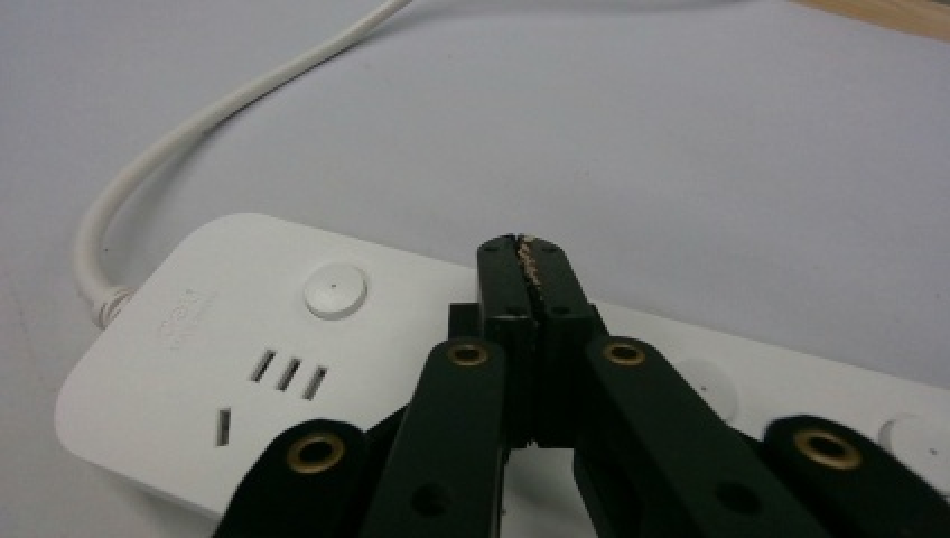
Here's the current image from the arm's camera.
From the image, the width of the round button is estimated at 1.5 centimeters.
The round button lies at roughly 11.5 centimeters from the camera.
